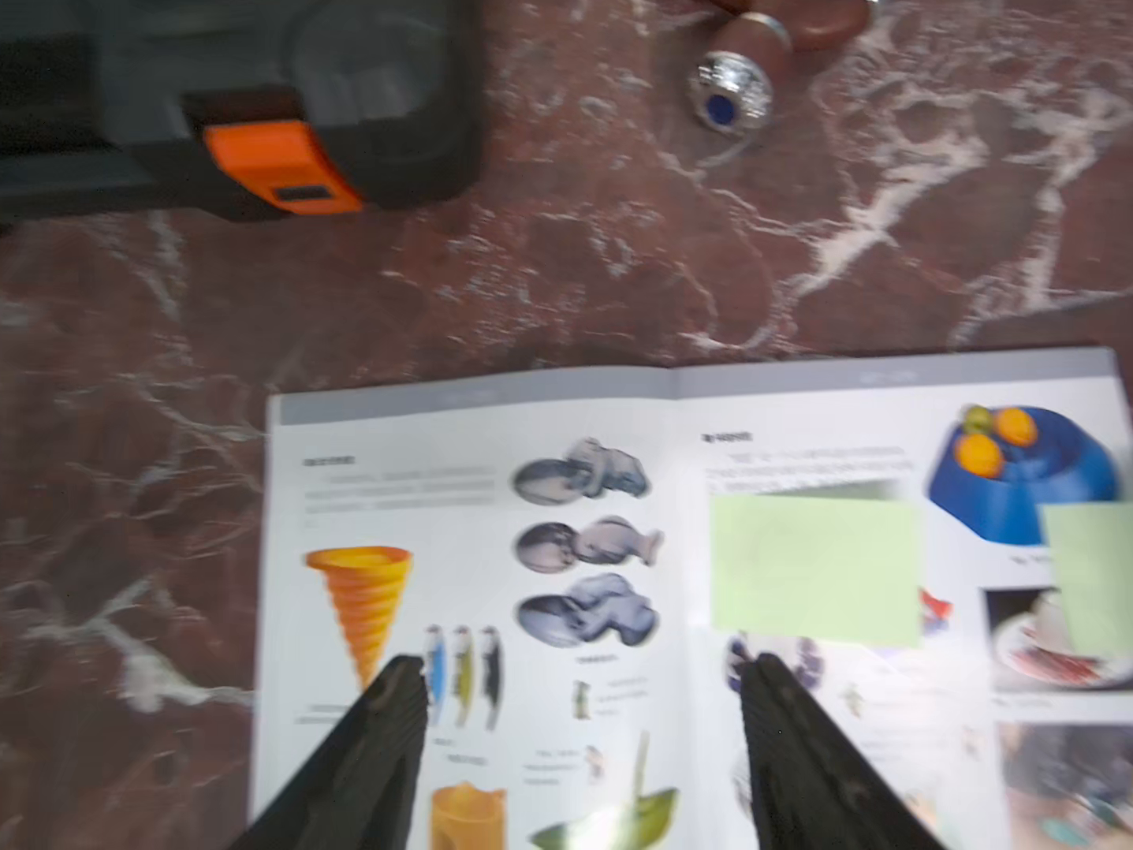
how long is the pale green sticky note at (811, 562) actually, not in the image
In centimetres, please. 8.4
